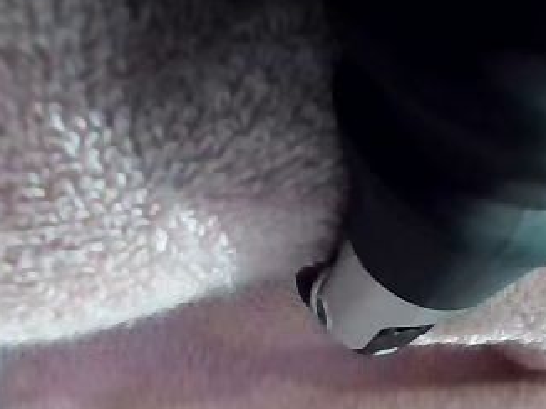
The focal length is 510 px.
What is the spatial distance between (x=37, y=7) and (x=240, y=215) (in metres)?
0.043

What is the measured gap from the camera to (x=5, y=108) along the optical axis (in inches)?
3.39

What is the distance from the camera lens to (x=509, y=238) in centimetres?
7.0

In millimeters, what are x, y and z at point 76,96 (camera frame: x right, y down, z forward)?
(-30, -16, 86)

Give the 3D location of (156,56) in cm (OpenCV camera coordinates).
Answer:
(-1.8, -2.3, 8.5)

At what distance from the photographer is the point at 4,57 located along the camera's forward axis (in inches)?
3.35

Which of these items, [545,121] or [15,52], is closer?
[545,121]

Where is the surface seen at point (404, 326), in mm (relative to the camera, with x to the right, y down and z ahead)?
(25, 23, 91)

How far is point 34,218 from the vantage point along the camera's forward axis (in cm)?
9.0

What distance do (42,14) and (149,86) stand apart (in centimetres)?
1.7

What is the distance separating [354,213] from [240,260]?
26mm

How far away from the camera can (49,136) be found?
0.086 meters

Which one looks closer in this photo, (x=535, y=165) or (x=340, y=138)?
(x=535, y=165)

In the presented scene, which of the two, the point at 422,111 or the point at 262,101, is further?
the point at 262,101

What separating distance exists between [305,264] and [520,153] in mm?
52

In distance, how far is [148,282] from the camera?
0.316 feet

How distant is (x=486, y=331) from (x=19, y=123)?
88 millimetres

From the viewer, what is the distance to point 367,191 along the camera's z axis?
0.259 feet

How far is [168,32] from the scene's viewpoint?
8.5 centimetres

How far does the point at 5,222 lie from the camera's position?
9.0 centimetres
